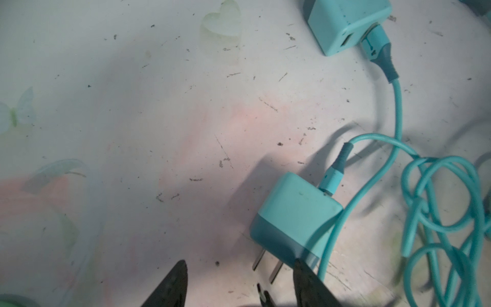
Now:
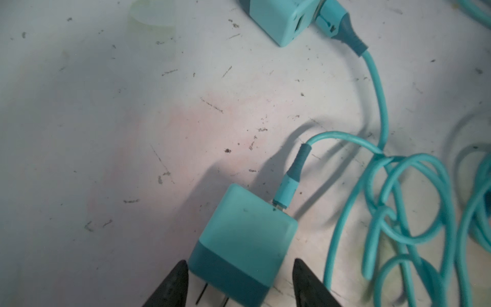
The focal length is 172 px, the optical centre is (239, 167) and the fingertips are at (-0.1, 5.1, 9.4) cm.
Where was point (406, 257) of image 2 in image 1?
[436, 246]
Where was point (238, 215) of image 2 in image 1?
[294, 196]
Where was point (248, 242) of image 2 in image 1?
[304, 218]
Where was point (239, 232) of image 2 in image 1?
[297, 209]
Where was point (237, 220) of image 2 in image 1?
[296, 199]
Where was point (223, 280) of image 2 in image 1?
[281, 248]
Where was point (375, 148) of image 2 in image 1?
[411, 150]
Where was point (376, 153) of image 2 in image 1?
[411, 154]
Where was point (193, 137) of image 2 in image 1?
[251, 130]
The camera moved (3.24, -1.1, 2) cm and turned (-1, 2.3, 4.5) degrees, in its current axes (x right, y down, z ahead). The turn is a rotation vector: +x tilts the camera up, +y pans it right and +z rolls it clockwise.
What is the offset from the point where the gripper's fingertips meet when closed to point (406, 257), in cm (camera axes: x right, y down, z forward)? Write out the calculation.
Match in image 1: (436, 246)
Lens distortion: small
With the camera's turn undone = (436, 246) rotated by (1, -2.3, -4.5) degrees = (425, 224)
Parallax in y = 224 - 257 = -33 px
Pixels from centre = 224 - 167 = 57 px
Depth = (focal length * move down - pixels from centre * move ahead) / parallax = (172 * (-1.1) - 57 * 2) / (-33) = (-189.2 - 114) / (-33) = -303.2 / (-33) = 9.2 cm
Right of the camera ≈ 9.0 cm
Down from the camera ≈ 4.5 cm
Offset = (right, down, depth) - fingertips = (9.0, 4.5, 9.2) - (-0.1, 5.1, 9.4) = (9.1, -0.6, -0.2) cm
Is that point where the fingertips would close? no
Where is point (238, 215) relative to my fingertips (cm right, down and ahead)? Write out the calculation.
Match in image 1: (294, 196)
Lens distortion: small
With the camera's turn undone = (294, 196) rotated by (1, -2.3, -4.5) degrees = (288, 189)
Parallax in x = 288 - 238 = 50 px
Pixels from centre = 288 - 239 = 49 px
Depth = (focal length * move right - pixels from centre * move ahead) / parallax = (172 * 3.24 - 49 * 2) / 50 = (557.28 - 98) / 50 = 459.28 / 50 = 9.2 cm
Right of the camera ≈ 0.0 cm
Down from the camera ≈ 2.4 cm
Offset = (right, down, depth) - fingertips = (0.0, 2.4, 9.2) - (-0.1, 5.1, 9.4) = (0.1, -2.7, -0.2) cm
Is that point where the fingertips would close? no
